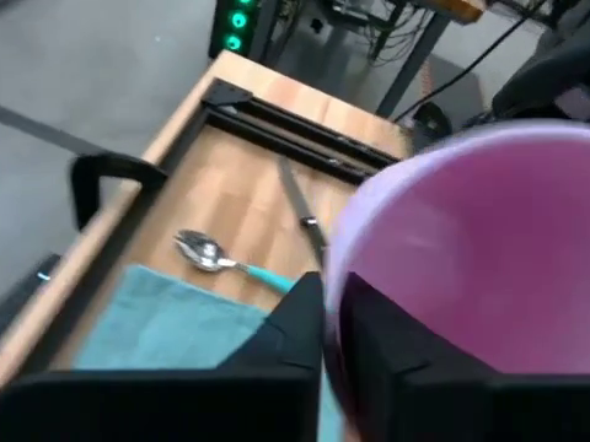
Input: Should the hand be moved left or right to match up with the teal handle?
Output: left
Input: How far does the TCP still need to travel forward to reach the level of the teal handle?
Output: 28.9 centimeters
